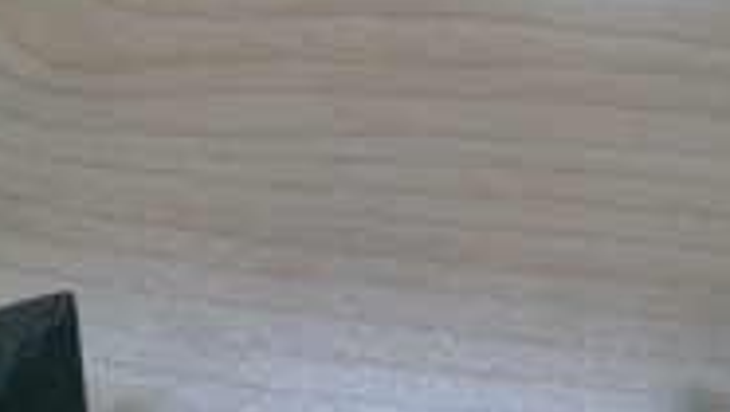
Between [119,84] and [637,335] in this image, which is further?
[119,84]

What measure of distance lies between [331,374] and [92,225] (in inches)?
1.62

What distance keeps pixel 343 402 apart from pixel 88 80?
67 mm

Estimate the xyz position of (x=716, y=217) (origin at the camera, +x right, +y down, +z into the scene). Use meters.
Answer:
(0.050, 0.002, 0.124)

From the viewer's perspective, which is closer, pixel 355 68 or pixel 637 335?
pixel 637 335

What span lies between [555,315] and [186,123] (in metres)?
0.062

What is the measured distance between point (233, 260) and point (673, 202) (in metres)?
0.064

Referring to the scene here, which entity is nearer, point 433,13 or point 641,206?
point 641,206

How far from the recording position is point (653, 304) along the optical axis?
0.381 ft

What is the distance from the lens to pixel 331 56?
14.0 centimetres

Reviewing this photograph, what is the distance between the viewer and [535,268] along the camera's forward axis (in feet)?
0.390

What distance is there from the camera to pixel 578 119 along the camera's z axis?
13.3cm

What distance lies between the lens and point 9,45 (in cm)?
14.0

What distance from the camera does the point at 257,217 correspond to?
12.3 cm

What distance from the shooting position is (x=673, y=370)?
11.1cm

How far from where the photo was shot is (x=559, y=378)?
110 millimetres

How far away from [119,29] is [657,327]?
96mm

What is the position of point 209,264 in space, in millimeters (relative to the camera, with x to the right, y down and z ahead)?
(-22, 8, 118)

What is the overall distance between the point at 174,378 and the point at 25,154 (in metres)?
0.044

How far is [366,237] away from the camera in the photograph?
0.121 meters

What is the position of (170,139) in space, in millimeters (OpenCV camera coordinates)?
(-29, -10, 130)
